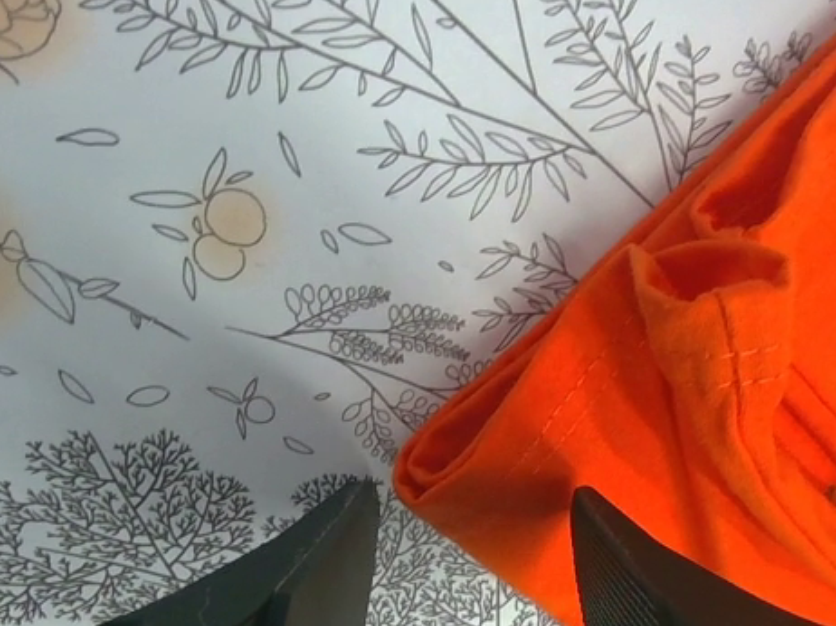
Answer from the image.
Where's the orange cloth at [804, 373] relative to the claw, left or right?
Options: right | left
right
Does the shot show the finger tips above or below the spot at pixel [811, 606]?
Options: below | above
above
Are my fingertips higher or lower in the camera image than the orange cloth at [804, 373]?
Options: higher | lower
lower
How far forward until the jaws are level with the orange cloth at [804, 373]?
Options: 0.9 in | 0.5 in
0.9 in
